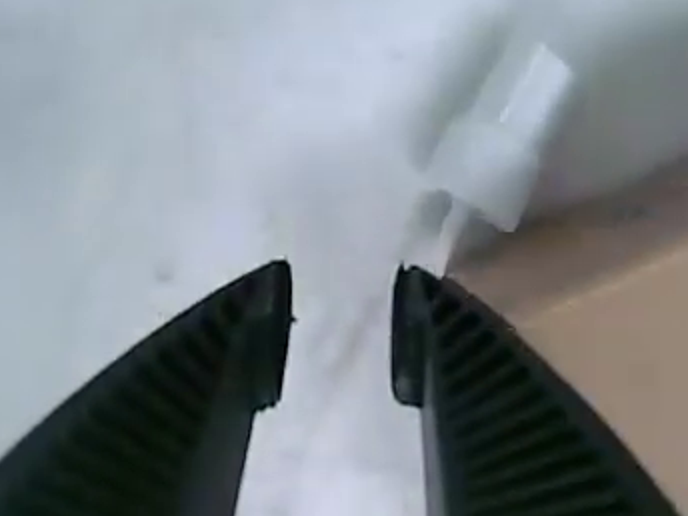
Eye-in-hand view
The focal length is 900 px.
The range from the camera to pixel (x=491, y=183) is 210 mm.
Comparing how far pixel (x=91, y=411) and pixel (x=459, y=269) are from the camera, the nearer is pixel (x=91, y=411).
Pixel (x=591, y=473) is at a depth of 96 mm.
